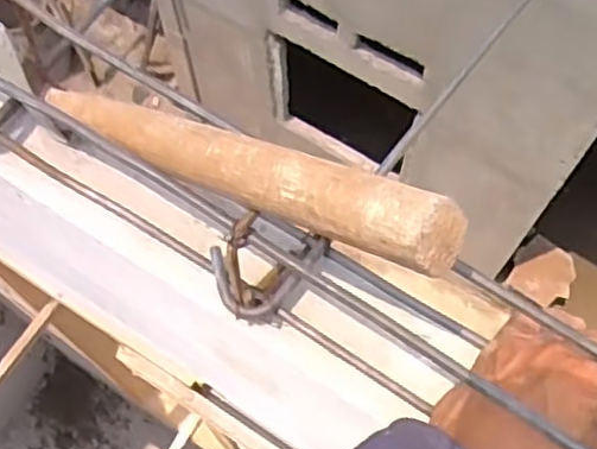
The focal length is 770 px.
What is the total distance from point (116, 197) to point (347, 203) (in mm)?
226

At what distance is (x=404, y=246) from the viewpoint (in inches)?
11.10

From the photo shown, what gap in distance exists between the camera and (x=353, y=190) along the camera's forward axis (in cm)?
30.0

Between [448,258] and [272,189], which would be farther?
[272,189]

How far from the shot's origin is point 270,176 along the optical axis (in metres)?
0.329

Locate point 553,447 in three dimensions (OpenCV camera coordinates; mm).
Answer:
(115, 100, 346)

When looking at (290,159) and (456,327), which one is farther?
(456,327)

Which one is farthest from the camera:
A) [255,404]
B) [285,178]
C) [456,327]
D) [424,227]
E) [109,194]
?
[255,404]

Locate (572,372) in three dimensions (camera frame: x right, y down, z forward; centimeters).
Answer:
(12.7, 6.9, 35.9)

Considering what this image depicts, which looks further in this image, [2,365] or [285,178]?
[2,365]

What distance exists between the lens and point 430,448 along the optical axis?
1.156ft

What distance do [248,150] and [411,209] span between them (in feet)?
0.296

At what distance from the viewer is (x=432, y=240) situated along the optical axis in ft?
0.936

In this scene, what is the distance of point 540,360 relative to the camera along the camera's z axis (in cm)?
37.5

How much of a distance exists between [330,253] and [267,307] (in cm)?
5.3

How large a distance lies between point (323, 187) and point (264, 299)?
146 mm

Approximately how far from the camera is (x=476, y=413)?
0.377 metres

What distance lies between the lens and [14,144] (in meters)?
0.484

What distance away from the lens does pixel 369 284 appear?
45.3 centimetres

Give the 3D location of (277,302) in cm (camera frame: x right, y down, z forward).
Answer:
(-1.2, 4.4, 43.7)

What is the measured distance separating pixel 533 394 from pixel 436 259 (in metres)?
0.114

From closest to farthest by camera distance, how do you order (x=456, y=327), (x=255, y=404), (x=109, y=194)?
(x=456, y=327), (x=109, y=194), (x=255, y=404)
